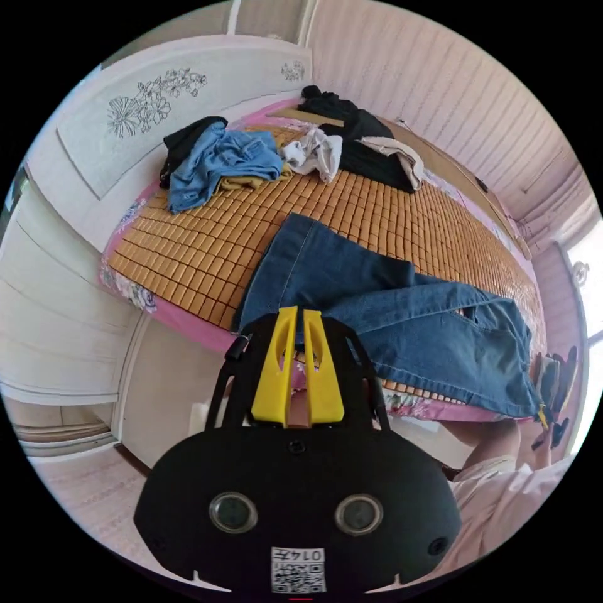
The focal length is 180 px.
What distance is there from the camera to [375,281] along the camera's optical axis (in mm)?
316

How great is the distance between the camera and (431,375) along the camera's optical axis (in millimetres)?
285

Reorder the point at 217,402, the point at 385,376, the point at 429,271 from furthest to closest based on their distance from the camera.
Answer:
the point at 429,271 > the point at 385,376 > the point at 217,402

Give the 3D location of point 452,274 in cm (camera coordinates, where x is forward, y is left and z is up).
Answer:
(38.0, -40.4, 9.2)

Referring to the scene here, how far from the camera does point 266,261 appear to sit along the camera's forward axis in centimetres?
29.8

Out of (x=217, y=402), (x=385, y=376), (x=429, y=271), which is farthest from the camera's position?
(x=429, y=271)

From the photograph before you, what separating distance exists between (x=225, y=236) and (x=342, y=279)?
9.75 inches

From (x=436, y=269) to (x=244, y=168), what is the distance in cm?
51.7

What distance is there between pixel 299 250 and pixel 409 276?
21.8cm

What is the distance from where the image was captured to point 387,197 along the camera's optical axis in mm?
422

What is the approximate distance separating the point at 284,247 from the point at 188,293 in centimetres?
19.7

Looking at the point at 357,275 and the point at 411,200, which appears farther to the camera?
the point at 411,200

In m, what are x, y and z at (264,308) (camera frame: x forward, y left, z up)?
(0.272, 0.062, -0.001)

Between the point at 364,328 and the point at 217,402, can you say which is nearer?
the point at 217,402

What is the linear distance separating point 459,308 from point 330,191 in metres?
0.443

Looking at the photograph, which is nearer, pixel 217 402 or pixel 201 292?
pixel 217 402

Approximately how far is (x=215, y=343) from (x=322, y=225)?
0.306 meters

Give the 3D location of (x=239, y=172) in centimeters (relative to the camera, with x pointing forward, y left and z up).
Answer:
(30.4, 14.1, 29.6)

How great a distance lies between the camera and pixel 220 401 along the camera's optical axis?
0.063m

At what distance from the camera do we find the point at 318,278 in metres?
0.302

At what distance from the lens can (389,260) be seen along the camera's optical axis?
1.076 feet

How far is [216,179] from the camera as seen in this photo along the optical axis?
293 mm

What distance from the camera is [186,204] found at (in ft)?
1.047
